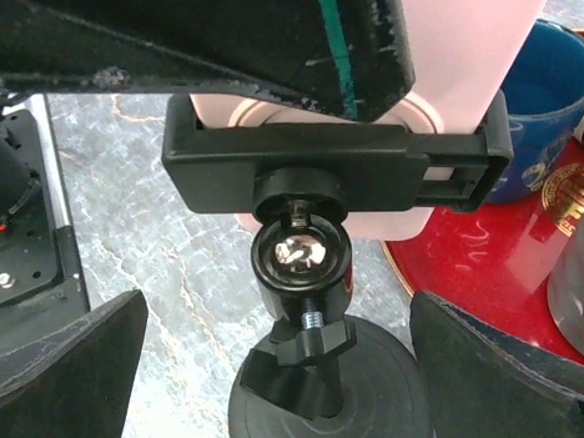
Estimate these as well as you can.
Distance of the spot at <243, 51> relative to the phone stand near <317, 361>? Round it.

It's about 9 cm.

checking depth order, the spot at <243, 51> or the phone stand near <317, 361> nearer the camera?

the spot at <243, 51>

Depth of the spot at <391, 202> from the viewer? Round it.

The depth is 15 cm.

What depth would a depth sensor at the camera report for the spot at <169, 427>? Round it.

Maybe 28 cm.

the spot at <451, 363> vs the spot at <92, 241>, which is further away

The spot at <92, 241> is the farther one.

Looking at this photo, what's the depth of the spot at <182, 368>? Round it.

Its depth is about 30 cm.

